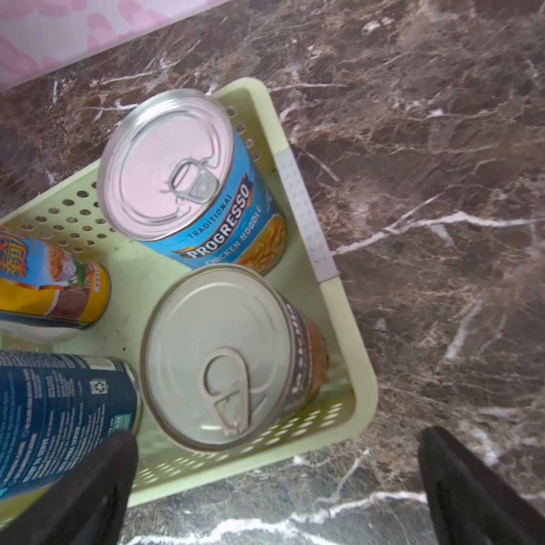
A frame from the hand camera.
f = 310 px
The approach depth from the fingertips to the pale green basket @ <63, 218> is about 188 mm.
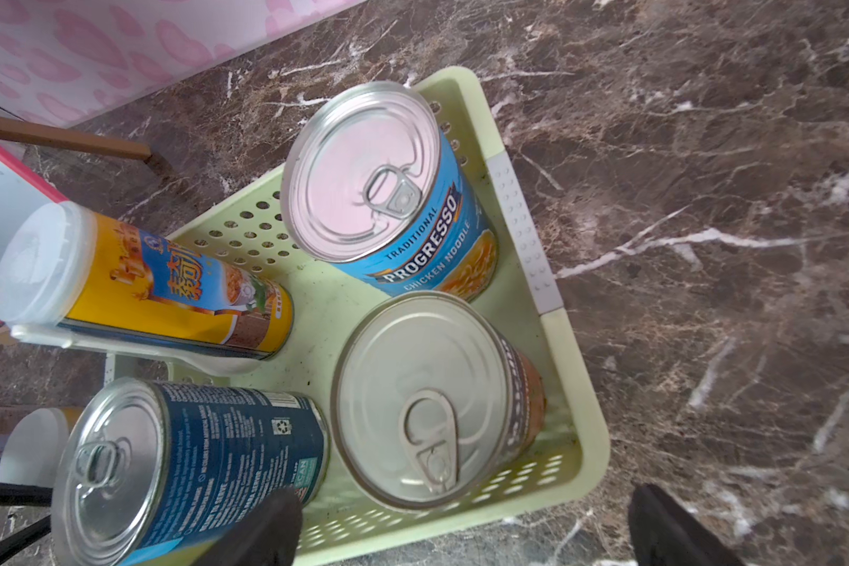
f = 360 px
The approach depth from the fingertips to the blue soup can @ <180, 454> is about 60 mm.
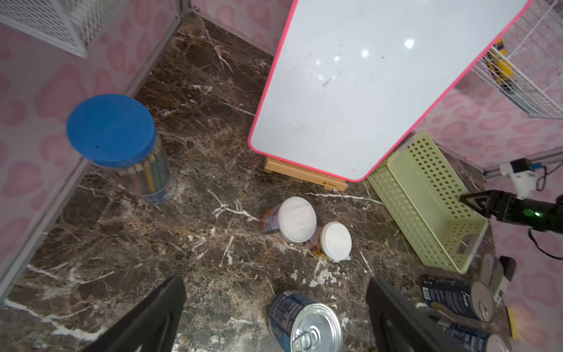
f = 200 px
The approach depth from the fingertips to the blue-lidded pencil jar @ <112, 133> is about 116 mm.
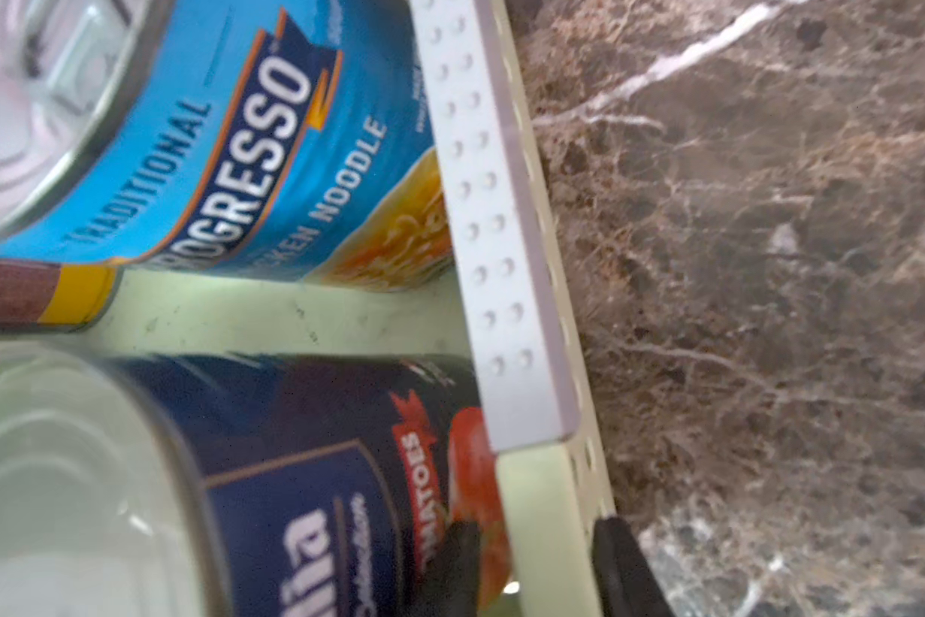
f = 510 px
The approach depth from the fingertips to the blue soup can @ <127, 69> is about 6 mm.
